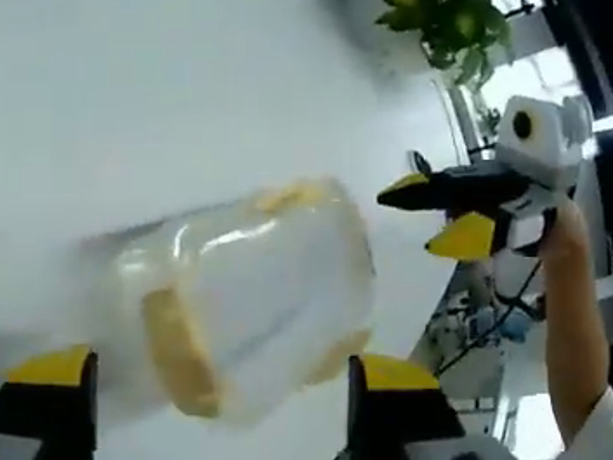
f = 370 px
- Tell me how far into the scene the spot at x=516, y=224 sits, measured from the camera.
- 0.228 metres
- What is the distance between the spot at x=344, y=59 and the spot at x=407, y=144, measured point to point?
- 0.243 metres
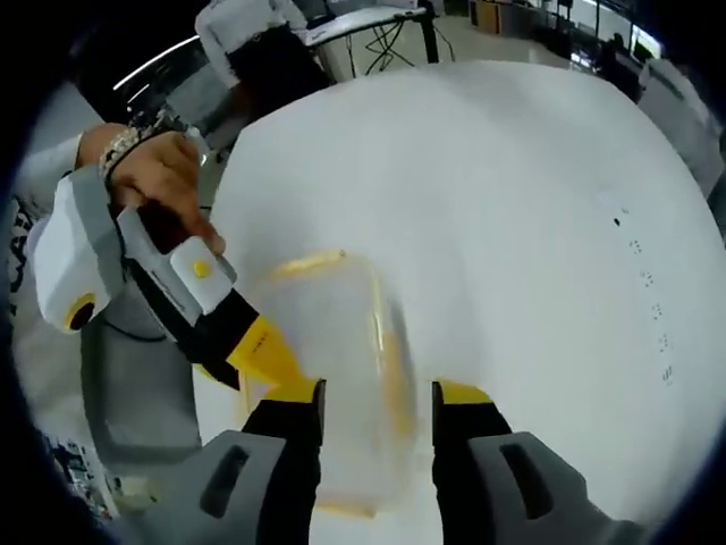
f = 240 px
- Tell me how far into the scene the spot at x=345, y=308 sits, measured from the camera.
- 0.220 metres
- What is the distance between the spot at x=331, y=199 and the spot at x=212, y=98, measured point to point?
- 1.344 metres
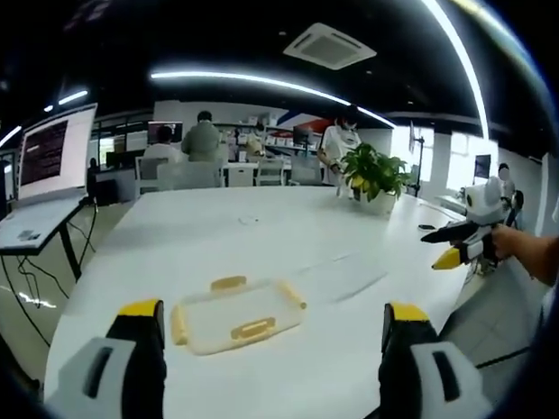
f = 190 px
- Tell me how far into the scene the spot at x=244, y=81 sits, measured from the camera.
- 4.230 metres
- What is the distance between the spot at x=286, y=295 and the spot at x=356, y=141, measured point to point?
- 1.738 metres
